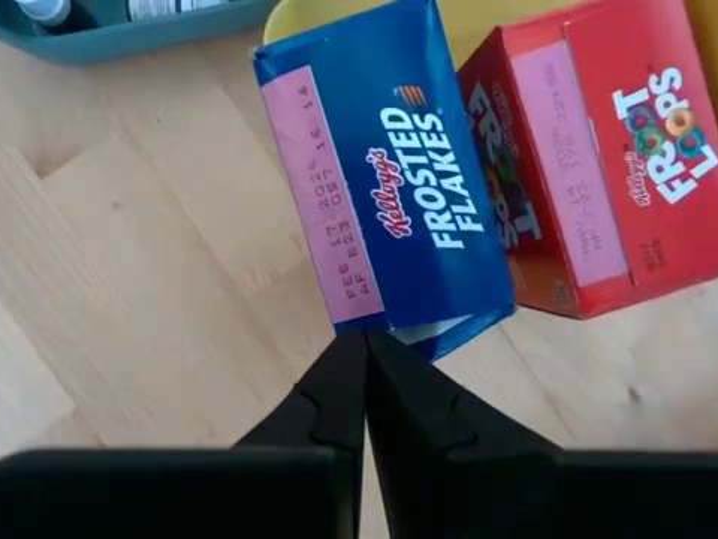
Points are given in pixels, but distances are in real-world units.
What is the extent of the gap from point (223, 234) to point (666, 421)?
239 mm

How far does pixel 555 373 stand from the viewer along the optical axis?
0.812ft

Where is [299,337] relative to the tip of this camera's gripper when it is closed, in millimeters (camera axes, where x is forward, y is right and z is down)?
(123, -31, 14)

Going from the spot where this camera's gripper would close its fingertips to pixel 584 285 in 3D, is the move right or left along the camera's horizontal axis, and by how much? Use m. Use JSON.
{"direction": "right", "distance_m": 0.050}

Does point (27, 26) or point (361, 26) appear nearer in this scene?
point (361, 26)

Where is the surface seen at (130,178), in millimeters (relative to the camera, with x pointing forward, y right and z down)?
(221, -108, -43)

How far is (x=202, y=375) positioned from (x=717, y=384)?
25.7cm

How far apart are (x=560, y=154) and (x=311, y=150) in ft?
0.187

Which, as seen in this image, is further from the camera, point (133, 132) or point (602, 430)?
point (602, 430)

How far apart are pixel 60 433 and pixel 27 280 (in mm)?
74

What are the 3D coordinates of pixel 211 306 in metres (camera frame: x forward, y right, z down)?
(0.227, -0.070, 0.017)

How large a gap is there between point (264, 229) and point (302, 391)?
16.4 centimetres

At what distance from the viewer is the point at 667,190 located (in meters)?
0.118

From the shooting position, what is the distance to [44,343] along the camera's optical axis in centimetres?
21.8

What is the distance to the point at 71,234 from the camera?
218mm

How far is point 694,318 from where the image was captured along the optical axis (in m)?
0.255

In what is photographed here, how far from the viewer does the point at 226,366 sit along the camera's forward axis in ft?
0.750

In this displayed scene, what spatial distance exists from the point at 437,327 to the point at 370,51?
0.060m

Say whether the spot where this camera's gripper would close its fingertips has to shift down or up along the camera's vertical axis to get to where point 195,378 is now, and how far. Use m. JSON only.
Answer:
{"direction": "down", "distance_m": 0.034}

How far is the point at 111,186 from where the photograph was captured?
220mm

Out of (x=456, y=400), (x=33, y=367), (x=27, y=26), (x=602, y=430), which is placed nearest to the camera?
(x=456, y=400)

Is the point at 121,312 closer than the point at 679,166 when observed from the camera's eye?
No

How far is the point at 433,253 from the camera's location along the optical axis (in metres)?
0.105

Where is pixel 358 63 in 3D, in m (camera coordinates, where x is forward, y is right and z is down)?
(0.101, 0.000, -0.043)

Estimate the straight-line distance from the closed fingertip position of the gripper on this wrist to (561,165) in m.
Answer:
0.061

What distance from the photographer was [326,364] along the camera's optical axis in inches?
3.32

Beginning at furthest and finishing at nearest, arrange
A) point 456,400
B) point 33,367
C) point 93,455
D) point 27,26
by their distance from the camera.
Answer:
point 33,367
point 27,26
point 456,400
point 93,455
